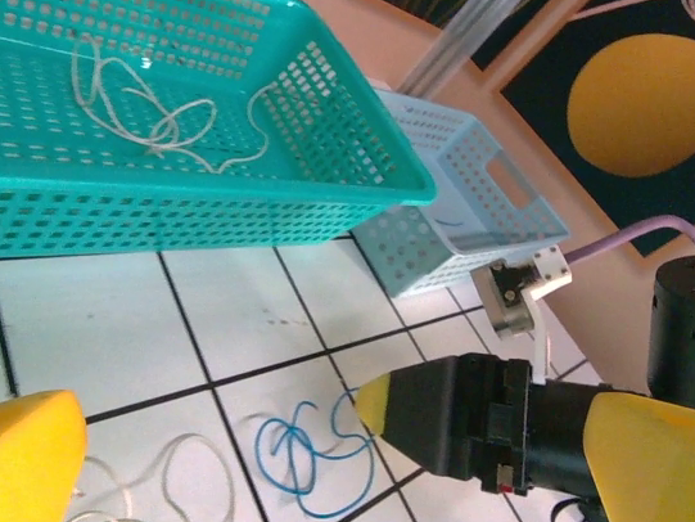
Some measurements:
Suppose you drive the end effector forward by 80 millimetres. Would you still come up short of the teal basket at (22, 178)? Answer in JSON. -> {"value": true}
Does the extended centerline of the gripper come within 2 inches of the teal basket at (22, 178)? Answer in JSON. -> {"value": false}
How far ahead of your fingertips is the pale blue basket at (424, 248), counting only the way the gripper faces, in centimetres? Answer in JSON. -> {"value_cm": 30.4}
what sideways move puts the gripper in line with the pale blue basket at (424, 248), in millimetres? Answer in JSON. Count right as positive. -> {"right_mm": 78}
